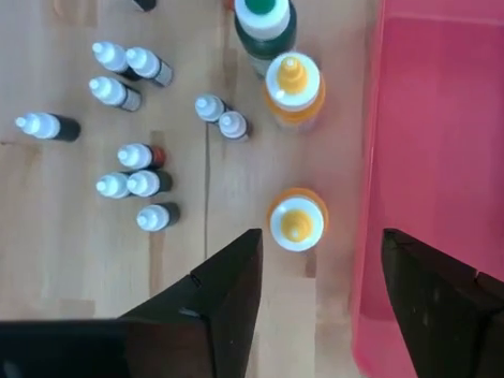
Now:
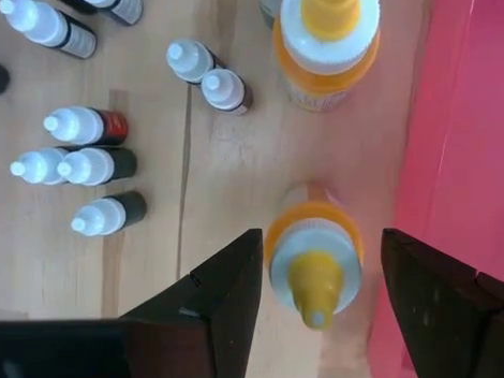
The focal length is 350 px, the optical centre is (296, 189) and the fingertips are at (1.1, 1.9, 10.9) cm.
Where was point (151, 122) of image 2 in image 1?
[181, 152]
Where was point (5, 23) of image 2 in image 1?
[90, 93]
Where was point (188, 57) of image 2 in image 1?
[209, 105]
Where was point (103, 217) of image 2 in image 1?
[156, 216]
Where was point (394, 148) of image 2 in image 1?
[353, 157]
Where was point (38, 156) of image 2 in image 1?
[111, 177]
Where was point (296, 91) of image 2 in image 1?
[281, 122]
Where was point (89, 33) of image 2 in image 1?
[137, 94]
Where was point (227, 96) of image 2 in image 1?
[236, 128]
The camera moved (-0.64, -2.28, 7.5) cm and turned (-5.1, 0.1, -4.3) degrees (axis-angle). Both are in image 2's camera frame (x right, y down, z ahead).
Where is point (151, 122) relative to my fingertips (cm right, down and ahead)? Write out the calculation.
In image 1: (181, 152)
Lens distortion: small
With the camera's turn undone = (181, 152) rotated by (5.1, -0.1, 4.3) degrees = (183, 111)
Parallax in x = 183 − 151 = 32 px
Pixels from centre = 183 − 296 = -113 px
Depth = (focal length × move right − pixels from centre × move ahead) / parallax = (350 × (-0.64) − (-113) × 7.5) / 32 = (-224 − (-847.5)) / 32 = 623.5 / 32 = 19.5 cm
Right of the camera = (x − centre x) × depth / focal length = (151 − 296) × 19.5 / 350 = -8.1 cm
Down from the camera = (y − centre y) × depth / focal length = (122 − 189) × 19.5 / 350 = -3.7 cm
Offset = (right, down, depth) − fingertips = (-8.1, -3.7, 19.5) − (1.1, 1.9, 10.9) = (-9.2, -5.6, 8.6) cm
Between the fingers? no
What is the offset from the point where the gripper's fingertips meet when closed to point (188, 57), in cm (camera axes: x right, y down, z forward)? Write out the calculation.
In image 1: (209, 105)
Lens distortion: small
With the camera's turn undone = (209, 105) rotated by (5.1, -0.1, 4.3) degrees = (214, 65)
Parallax in x = 214 − 188 = 26 px
Pixels from centre = 214 − 296 = -82 px
Depth = (focal length × move right − pixels from centre × move ahead) / parallax = (350 × (-0.64) − (-82) × 7.5) / 26 = (-224 − (-615)) / 26 = 391 / 26 = 15.0 cm
Right of the camera = (x − centre x) × depth / focal length = (188 − 296) × 15.0 / 350 = -4.6 cm
Down from the camera = (y − centre y) × depth / focal length = (57 − 189) × 15.0 / 350 = -5.7 cm
Offset = (right, down, depth) − fingertips = (-4.6, -5.7, 15.0) − (1.1, 1.9, 10.9) = (-5.7, -7.6, 4.1) cm
Between the fingers? no
